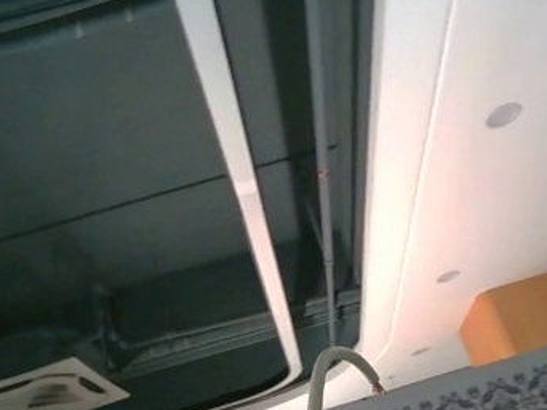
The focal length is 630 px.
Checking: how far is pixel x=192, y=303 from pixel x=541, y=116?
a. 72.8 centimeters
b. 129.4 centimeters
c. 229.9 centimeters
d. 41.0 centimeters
c.
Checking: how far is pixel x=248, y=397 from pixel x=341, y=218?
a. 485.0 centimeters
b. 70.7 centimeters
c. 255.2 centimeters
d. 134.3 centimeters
d.
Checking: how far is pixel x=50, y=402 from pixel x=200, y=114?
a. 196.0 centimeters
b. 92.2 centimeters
a.
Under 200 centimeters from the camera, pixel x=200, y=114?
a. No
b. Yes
a.
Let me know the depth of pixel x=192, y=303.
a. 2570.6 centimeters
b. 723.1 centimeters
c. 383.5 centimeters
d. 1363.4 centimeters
c.
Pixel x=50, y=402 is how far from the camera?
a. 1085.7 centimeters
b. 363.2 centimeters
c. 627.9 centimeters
b.
